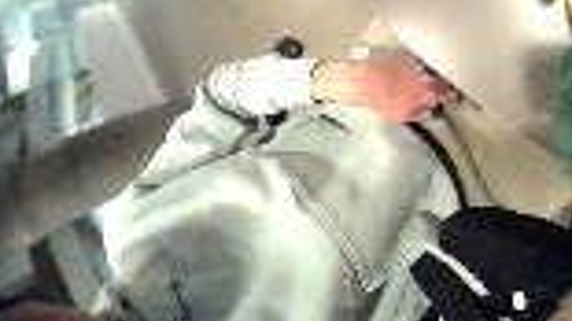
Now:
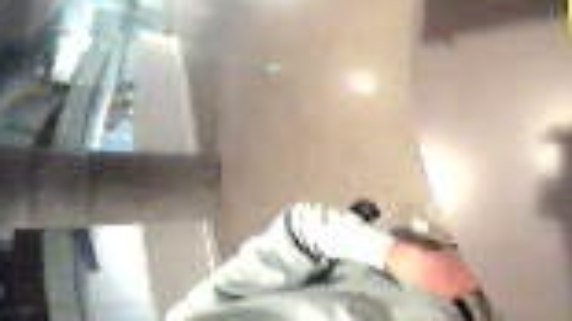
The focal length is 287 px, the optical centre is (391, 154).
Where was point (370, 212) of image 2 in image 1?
[296, 50]
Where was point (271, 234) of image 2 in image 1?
[195, 109]
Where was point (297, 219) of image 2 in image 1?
[212, 87]
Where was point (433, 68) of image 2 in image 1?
out of view
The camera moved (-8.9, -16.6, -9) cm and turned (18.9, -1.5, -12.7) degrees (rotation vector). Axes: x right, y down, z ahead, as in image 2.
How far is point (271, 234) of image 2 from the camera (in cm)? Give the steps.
Same point in image 1: (195, 109)
Lens distortion: too large to triangulate
Estimated depth ~ 56.6 cm
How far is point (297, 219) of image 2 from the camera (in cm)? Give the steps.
Same point in image 1: (212, 87)
Lens distortion: too large to triangulate
Estimated depth ~ 56.7 cm
